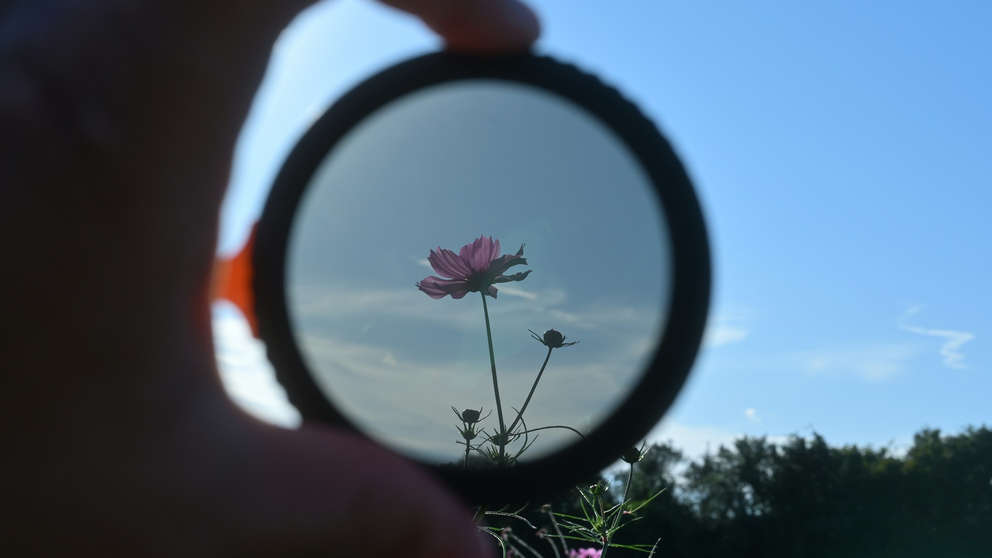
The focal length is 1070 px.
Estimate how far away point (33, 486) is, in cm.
12.9
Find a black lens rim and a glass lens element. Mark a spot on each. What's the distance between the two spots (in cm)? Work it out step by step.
Black lens rim: pixel (680, 242), depth: about 18.6 cm
Glass lens element: pixel (479, 273), depth: about 19.3 cm
Gap in the image plane: about 3.5 cm
Depth gap = 19.3 - 18.6 = 0.7 cm
Total distance = sqrt(gap in the image plane^2 + depth gap^2) = sqrt(3.5^2 + 0.7^2) = 3.6 cm
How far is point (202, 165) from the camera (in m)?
0.132
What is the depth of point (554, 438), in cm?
18.8
